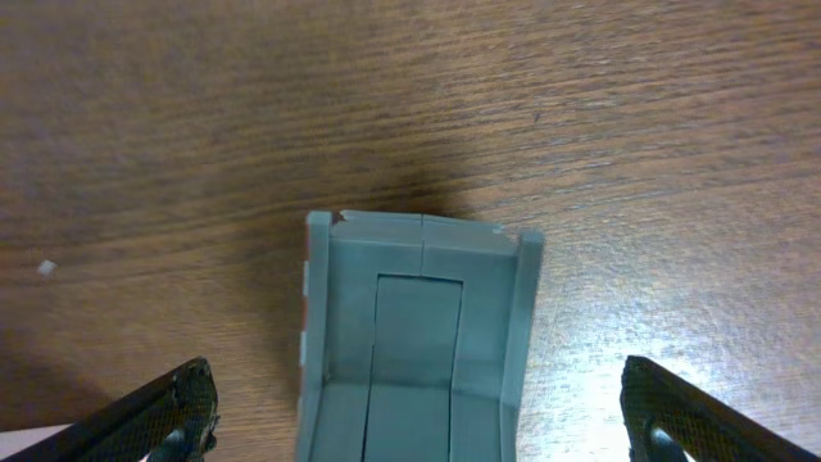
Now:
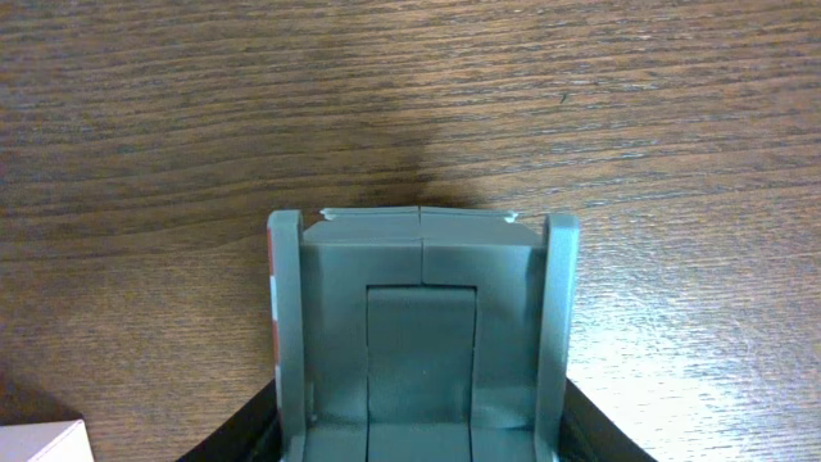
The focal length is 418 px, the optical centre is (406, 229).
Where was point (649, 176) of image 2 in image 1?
[617, 181]
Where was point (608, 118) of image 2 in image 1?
[577, 133]
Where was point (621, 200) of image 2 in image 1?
[594, 203]
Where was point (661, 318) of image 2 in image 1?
[637, 306]
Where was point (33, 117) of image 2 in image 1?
[90, 160]
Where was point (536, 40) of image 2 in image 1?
[509, 70]
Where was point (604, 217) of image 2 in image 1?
[580, 219]
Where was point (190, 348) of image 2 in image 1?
[226, 350]
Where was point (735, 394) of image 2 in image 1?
[709, 371]
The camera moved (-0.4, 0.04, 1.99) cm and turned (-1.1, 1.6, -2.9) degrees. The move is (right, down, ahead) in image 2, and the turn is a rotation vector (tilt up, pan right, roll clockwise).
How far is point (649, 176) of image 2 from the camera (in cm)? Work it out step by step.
Match in image 1: (617, 181)
Lens distortion: small
Corrected for the turn = (617, 181) rotated by (1.1, -1.6, 2.9) degrees = (605, 184)
Shift in x = 605 - 649 = -44 px
Pixels from centre = 605 - 406 = 199 px
Depth = (focal length * move right - pixels from centre * move ahead) / shift = (418 * (-0.4) - 199 * 1.99) / (-44) = (-167.2 - 396.01) / (-44) = -563.21 / (-44) = 12.8 cm
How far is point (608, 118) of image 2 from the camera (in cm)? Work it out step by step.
Match in image 1: (577, 133)
Lens distortion: small
Corrected for the turn = (577, 133) rotated by (1.1, -1.6, 2.9) degrees = (569, 134)
Shift in x = 569 - 608 = -39 px
Pixels from centre = 569 - 406 = 163 px
Depth = (focal length * move right - pixels from centre * move ahead) / shift = (418 * (-0.4) - 163 * 1.99) / (-39) = (-167.2 - 324.37) / (-39) = -491.57 / (-39) = 12.6 cm
